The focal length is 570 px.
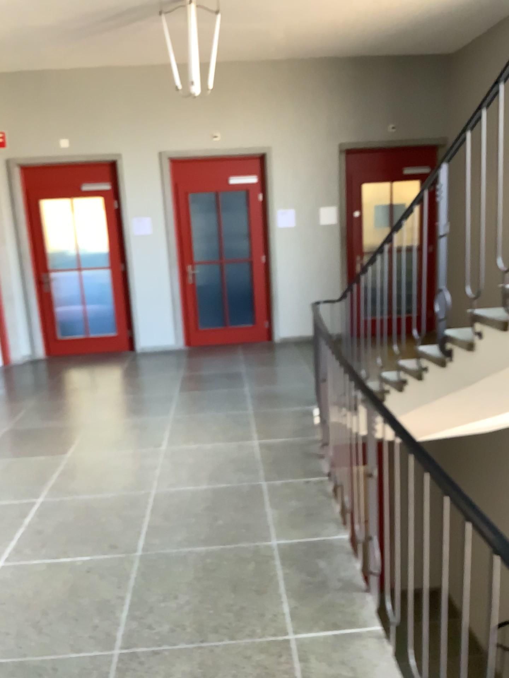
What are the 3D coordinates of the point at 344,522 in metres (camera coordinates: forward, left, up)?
(2.98, -0.48, -0.99)

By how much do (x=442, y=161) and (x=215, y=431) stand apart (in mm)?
2535

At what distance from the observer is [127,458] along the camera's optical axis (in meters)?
4.01

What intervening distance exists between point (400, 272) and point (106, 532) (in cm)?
230

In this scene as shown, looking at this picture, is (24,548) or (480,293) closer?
(480,293)

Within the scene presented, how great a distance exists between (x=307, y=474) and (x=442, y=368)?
108 centimetres

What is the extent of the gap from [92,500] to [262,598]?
54.5 inches

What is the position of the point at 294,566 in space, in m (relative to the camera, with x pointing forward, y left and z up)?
(2.69, -0.19, -1.11)

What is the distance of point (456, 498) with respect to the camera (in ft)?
4.58

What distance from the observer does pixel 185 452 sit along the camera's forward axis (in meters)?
4.05

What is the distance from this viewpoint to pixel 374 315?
405cm

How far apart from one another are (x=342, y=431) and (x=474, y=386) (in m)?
0.77

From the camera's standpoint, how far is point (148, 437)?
4.38 meters

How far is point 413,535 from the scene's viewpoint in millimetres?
1830

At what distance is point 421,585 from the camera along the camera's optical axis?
1771mm

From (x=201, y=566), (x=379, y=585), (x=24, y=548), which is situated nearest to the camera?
(x=379, y=585)

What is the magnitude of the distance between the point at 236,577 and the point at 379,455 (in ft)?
3.14

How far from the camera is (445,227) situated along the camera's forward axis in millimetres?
3047

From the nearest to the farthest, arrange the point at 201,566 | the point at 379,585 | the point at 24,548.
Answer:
the point at 379,585, the point at 201,566, the point at 24,548

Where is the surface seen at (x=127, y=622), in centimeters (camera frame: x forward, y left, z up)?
(238, 53, -121)

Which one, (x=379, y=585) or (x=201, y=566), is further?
(x=201, y=566)

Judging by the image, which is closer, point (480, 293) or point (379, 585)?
point (379, 585)

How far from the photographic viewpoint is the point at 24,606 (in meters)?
2.51
